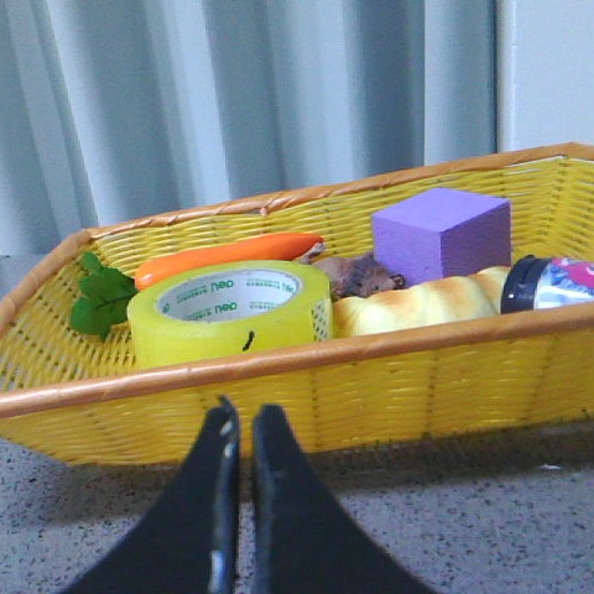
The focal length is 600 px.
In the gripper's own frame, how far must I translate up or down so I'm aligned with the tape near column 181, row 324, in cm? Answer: 5.1 cm down
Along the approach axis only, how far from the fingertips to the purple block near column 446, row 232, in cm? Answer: 24.3 cm
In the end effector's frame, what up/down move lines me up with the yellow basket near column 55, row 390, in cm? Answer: 4.5 cm down
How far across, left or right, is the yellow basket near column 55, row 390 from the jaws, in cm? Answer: 6.7 cm to the left
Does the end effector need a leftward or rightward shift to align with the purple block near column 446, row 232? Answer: right
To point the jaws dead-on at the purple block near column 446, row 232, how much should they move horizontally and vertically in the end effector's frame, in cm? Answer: 12.5 cm to the right, 2.5 cm down
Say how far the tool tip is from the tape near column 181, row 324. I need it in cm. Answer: 18.1 cm
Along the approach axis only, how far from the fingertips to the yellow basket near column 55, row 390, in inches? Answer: 3.9 in
